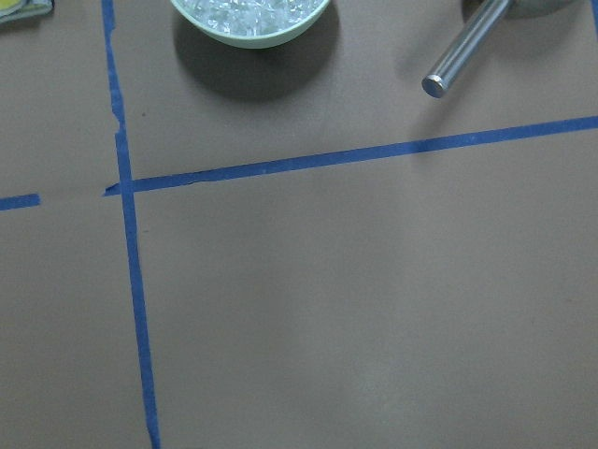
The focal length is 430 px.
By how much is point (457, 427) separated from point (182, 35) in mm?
383

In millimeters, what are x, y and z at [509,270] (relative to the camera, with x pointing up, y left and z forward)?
(-38, -166, 343)

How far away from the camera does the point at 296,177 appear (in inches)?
13.71

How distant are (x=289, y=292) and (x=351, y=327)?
0.187ft

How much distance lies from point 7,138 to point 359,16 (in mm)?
305

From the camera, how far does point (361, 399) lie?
341mm

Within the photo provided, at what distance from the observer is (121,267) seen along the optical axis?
348 millimetres

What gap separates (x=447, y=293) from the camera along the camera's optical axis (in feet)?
1.125

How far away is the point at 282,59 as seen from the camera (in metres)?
0.352

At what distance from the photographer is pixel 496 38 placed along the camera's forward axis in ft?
1.148

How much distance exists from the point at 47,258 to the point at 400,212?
0.942 ft

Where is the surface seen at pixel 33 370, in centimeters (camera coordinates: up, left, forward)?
(-11.9, 21.4, 34.6)

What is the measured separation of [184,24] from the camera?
0.354m

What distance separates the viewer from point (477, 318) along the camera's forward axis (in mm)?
342

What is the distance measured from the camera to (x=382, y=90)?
35.0cm

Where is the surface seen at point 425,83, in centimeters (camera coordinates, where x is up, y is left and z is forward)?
(9.6, -8.7, 29.8)

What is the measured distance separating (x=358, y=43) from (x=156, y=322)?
0.278m

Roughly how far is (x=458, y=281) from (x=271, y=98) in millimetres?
209
